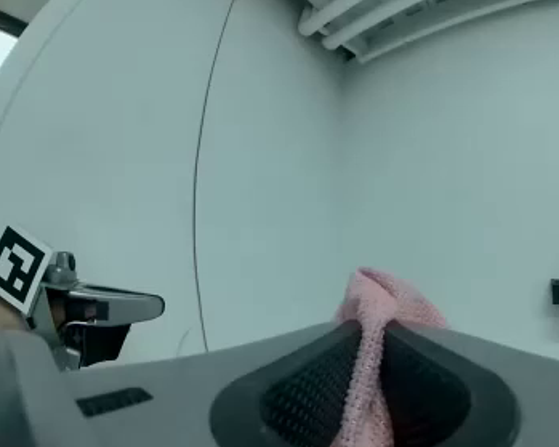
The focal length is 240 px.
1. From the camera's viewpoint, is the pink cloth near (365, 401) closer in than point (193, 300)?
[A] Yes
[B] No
A
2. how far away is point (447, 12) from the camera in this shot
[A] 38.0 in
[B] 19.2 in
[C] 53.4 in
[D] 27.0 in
A
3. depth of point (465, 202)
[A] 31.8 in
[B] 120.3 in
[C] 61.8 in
A
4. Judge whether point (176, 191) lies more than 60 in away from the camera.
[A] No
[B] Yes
A
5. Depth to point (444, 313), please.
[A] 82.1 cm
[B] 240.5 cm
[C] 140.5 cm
A
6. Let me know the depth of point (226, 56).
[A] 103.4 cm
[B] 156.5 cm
A
